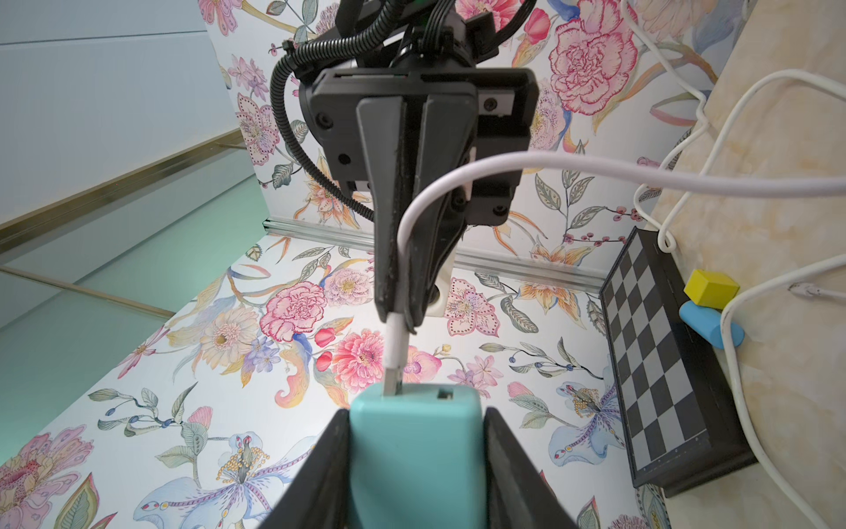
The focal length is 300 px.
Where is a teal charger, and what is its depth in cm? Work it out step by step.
Pixel: (418, 486)
Edge pixels: (350, 456), (484, 456)
Apparent span = 484 - 350 = 134 px
Real span ≈ 3.7 cm
Distance = focal length · real span / apparent span = 300 · 3.7 / 134 = 8.3 cm
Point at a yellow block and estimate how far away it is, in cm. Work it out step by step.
Pixel: (712, 289)
Edge pixels: (703, 305), (719, 272)
Apparent span = √((719 - 703)² + (305 - 272)²) = 37 px
Real span ≈ 3.9 cm
Distance = focal length · real span / apparent span = 300 · 3.9 / 37 = 31.6 cm
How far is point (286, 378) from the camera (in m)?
0.558
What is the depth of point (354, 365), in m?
0.574
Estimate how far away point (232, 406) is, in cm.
52.0
